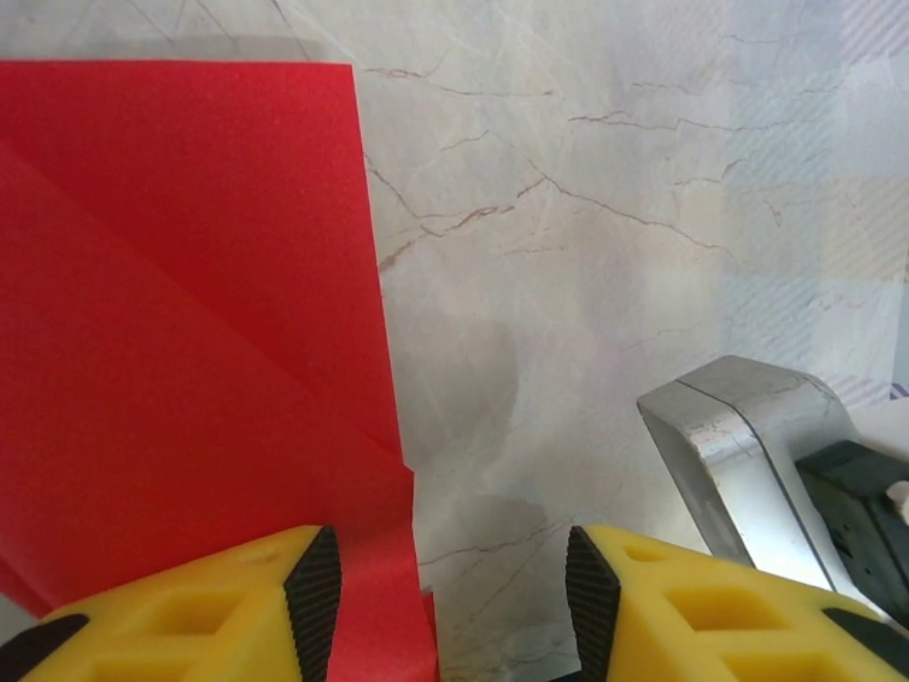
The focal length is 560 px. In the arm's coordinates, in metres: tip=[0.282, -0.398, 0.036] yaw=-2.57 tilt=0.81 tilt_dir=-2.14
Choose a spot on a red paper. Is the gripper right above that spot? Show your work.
Red paper: at (196, 397)
Spot straight below the gripper: (396, 524)
Offset right in the picture ≈ -0.034 m
Offset up in the picture ≈ 0.030 m
Picture right, in the arm's axes = (cos(yaw), sin(yaw)) = (cos(-2.57), sin(-2.57)) = (-0.841, -0.541)
Picture up, in the arm's axes = (-sin(yaw), cos(yaw)) = (0.541, -0.841)
Move = offset right × picture right + offset up × picture up = -0.034 × (-0.841, -0.541) + 0.030 × (0.541, -0.841) = (0.045, -0.007) m
Goal = tip + move = (0.282, -0.398) + (0.045, -0.007) = (0.327, -0.405) m
Distance to move = √(0.045² + (-0.007)²) = 0.046 m
Lined up (within 0.02 m)? 0.046 ≥ 0.02, so no
